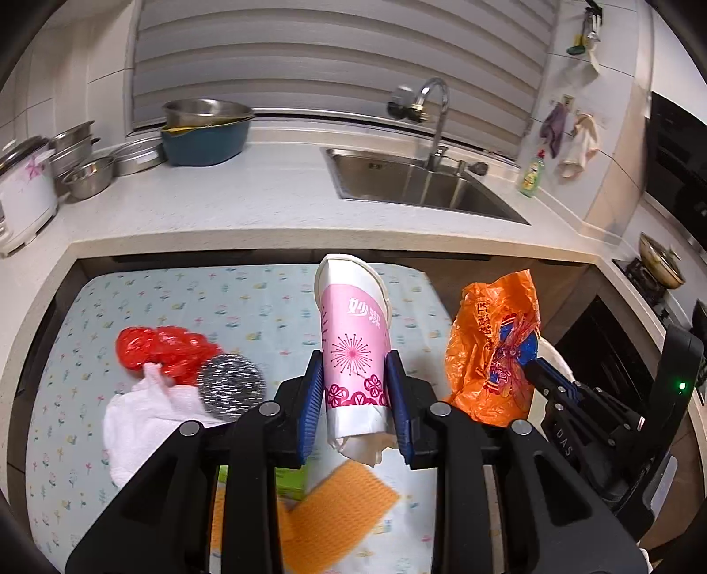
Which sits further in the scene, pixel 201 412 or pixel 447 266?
pixel 447 266

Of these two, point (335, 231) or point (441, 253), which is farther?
point (441, 253)

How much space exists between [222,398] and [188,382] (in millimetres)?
52

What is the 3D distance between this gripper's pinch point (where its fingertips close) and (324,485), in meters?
0.17

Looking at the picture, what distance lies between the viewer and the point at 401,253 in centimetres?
50.3

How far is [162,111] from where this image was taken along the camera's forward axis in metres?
0.62

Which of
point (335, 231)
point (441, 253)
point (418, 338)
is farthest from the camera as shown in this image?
point (441, 253)

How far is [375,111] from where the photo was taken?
32.90 inches

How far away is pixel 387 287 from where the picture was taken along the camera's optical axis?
0.45 metres

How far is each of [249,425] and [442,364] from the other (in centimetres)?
32.3

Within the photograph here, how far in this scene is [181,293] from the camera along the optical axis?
36.2 centimetres

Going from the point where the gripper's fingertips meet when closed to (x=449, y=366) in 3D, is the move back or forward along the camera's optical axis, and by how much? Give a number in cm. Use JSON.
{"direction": "forward", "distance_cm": 10.2}

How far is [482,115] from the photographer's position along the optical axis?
0.89m

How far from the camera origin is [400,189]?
924mm

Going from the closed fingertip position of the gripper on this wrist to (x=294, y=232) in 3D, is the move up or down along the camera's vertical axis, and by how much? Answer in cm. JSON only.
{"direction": "up", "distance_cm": 12.1}

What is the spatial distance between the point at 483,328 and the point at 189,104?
87.0cm

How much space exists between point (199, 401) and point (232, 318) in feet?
0.46

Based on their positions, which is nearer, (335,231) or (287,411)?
(287,411)

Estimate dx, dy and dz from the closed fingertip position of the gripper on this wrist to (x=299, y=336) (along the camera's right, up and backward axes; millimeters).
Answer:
(-71, -31, -216)

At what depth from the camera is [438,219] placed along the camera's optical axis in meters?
0.53

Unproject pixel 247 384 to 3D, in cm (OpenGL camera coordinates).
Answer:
(-10.7, -9.8, -24.6)

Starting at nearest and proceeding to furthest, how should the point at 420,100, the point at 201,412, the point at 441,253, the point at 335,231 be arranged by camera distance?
the point at 201,412 → the point at 335,231 → the point at 441,253 → the point at 420,100

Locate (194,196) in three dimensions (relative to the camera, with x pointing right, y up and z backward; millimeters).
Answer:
(-320, 181, -455)

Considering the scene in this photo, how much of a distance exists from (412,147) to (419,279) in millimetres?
675

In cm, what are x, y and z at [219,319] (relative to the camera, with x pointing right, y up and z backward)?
(-18.7, -4.6, -34.2)

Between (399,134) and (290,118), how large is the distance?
397mm

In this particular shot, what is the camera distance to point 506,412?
193mm
